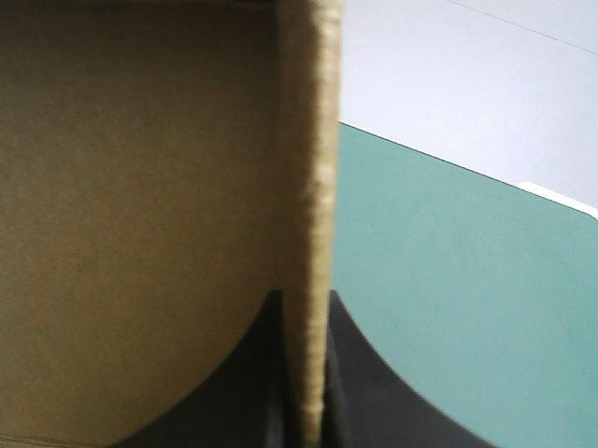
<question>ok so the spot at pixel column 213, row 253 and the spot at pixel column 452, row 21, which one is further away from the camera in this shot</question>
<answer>the spot at pixel column 452, row 21</answer>
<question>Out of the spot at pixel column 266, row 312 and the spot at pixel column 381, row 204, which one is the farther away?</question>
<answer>the spot at pixel column 381, row 204</answer>
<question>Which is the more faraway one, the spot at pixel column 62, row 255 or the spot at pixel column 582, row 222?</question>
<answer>the spot at pixel column 582, row 222</answer>
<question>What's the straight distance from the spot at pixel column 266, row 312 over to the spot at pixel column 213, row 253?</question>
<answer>0.065 m</answer>
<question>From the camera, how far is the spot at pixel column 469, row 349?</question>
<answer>0.515 m</answer>
